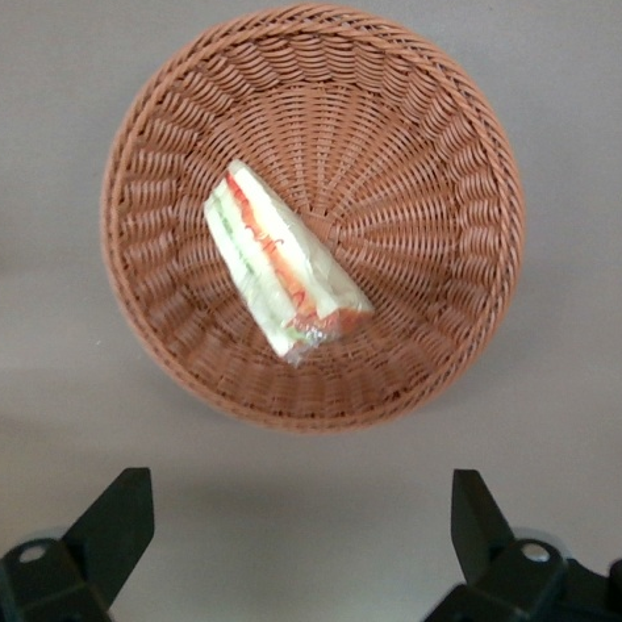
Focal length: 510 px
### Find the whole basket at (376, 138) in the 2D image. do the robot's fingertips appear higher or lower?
The robot's fingertips are lower in the 2D image.

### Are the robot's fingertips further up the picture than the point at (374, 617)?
Yes.

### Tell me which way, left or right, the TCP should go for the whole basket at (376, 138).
Confirmed: right.

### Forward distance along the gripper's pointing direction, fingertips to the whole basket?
23.4 cm along the approach axis.

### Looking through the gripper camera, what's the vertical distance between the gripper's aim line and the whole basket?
You need 14.3 cm up.

